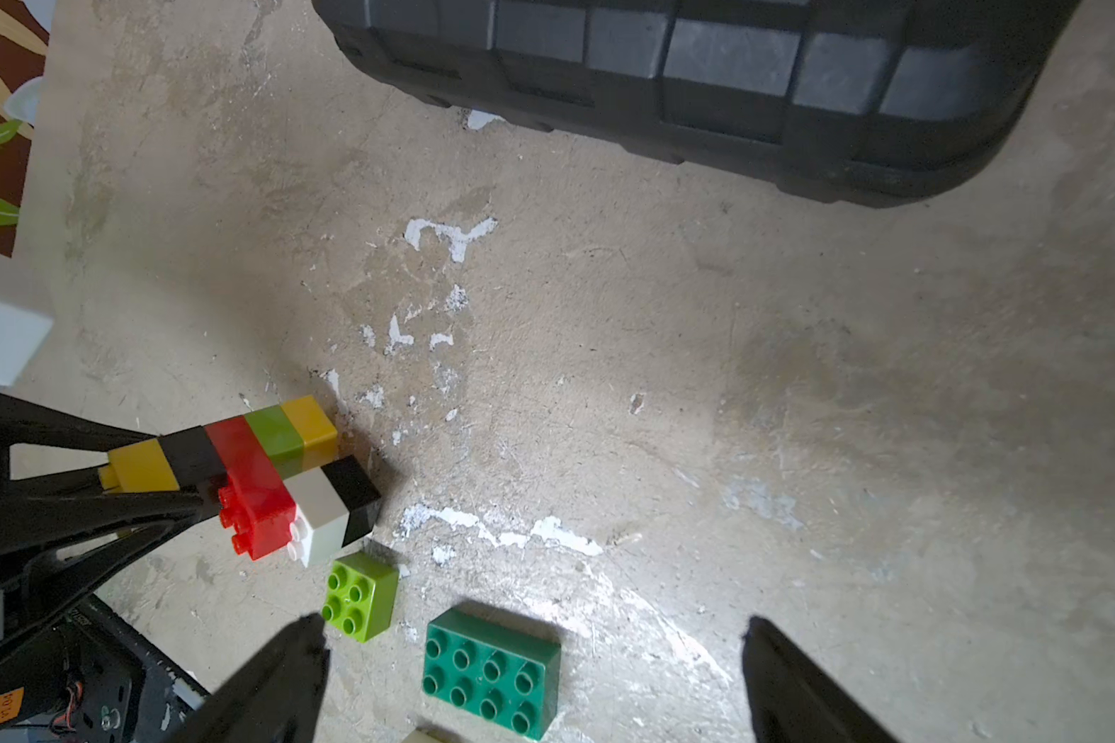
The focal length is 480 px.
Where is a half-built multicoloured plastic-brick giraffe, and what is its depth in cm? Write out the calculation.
Position in the image: (297, 498)
Edges: (222, 420), (259, 557)
Size in pixels = √((259 − 222)² + (557 − 420)²) = 142 px
Real size ≈ 7.0 cm
Depth = focal length × real size / size in pixels = 480 × 7.0 / 142 = 23.7 cm
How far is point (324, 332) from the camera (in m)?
0.303
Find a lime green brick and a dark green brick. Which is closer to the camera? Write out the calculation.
Lime green brick: pixel (359, 605), depth ≈ 25.3 cm
Dark green brick: pixel (491, 670), depth ≈ 21.8 cm
Depths: 21.8 < 25.3
Answer: dark green brick
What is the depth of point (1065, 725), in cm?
15.3
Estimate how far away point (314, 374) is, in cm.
30.4
